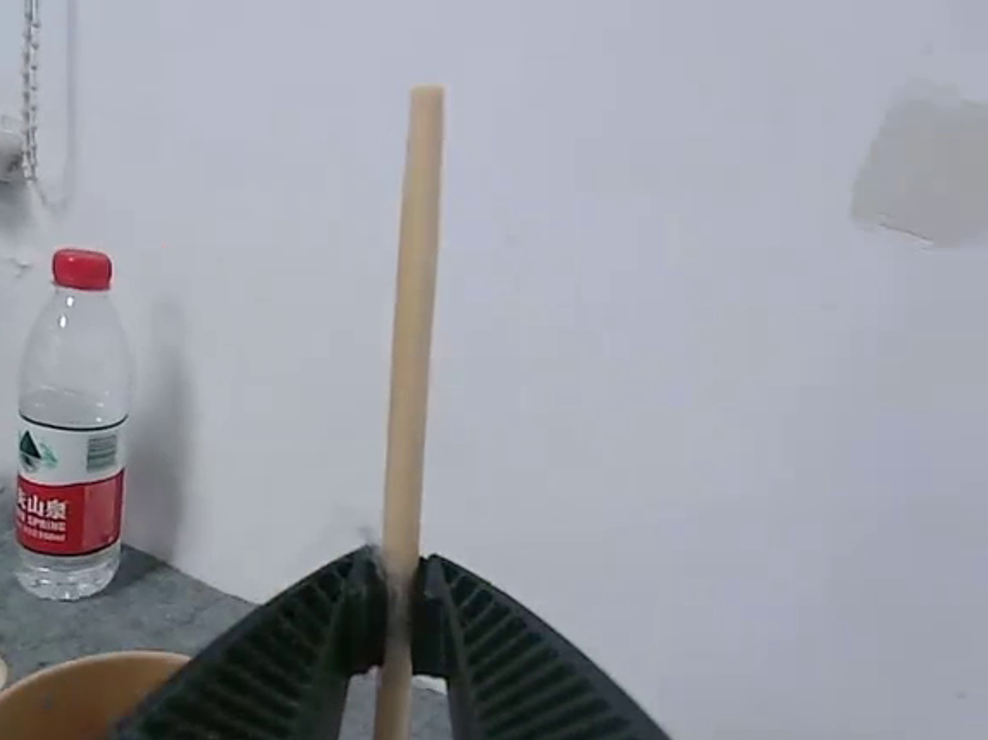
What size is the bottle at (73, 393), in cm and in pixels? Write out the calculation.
Physical span ~ 22.4 cm
Endpoints: (69, 600), (77, 250)
Span in pixels = sqrt((77 - 69)**2 + (600 - 250)**2) = 350 px
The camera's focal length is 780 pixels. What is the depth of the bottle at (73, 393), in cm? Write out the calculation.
Distance from the camera = focal length * physical span / span in pixels = 780 * 22.4 / 350 = 49.9 cm
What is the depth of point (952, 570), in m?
0.370
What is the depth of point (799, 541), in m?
0.400
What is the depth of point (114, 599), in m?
0.520
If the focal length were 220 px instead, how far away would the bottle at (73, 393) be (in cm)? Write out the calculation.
Distance from the camera = focal length * physical span / span in pixels = 220 * 22.4 / 350 = 14.1 cm
